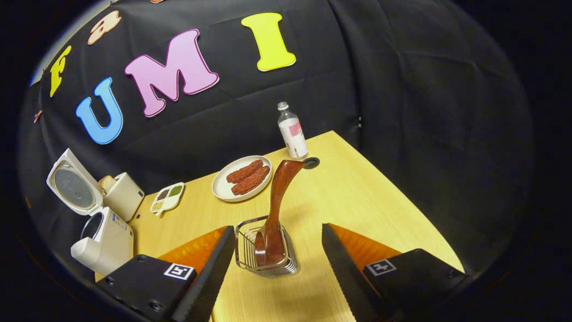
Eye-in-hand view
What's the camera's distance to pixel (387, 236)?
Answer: Approximately 24.0 cm
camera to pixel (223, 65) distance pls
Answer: Approximately 54.4 cm
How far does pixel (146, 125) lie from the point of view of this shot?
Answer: Approximately 56.6 cm
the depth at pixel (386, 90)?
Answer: Approximately 59.2 cm
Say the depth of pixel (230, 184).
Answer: Approximately 52.1 cm
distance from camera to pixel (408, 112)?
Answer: Approximately 55.5 cm
